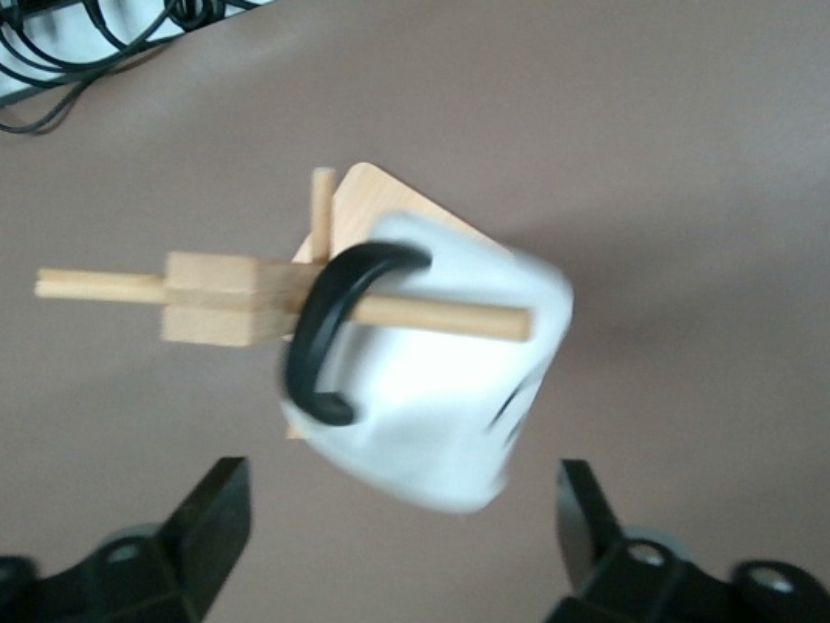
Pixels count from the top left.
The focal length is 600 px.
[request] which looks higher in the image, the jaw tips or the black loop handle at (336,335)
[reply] The black loop handle at (336,335).
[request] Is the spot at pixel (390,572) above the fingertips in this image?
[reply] No.
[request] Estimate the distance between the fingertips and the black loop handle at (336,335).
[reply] 5.2cm.
